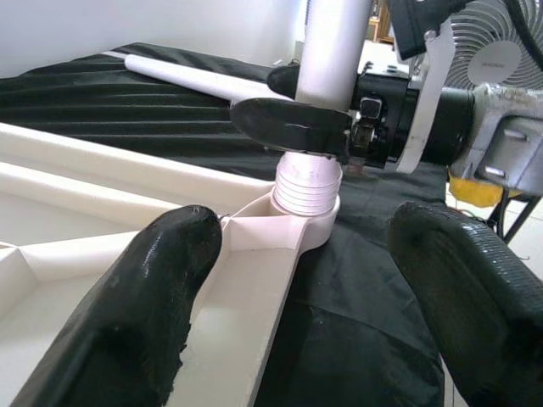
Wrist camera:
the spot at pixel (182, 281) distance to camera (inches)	3
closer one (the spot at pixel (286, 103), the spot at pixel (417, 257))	spot at pixel (417, 257)
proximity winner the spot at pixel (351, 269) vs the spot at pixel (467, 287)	spot at pixel (467, 287)
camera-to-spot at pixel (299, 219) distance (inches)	9
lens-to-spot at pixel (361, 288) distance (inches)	10
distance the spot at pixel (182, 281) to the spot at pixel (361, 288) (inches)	8
